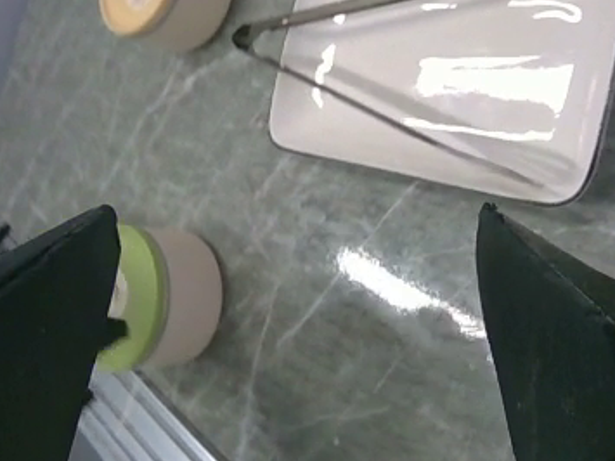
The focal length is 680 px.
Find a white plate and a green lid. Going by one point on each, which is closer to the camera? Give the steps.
White plate: pixel (499, 71), depth ≈ 41.8 cm
Green lid: pixel (141, 262), depth ≈ 53.5 cm
Depths: 41.8 < 53.5
Closer: white plate
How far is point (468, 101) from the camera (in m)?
0.430
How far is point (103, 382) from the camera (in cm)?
65.6
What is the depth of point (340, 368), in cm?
48.1
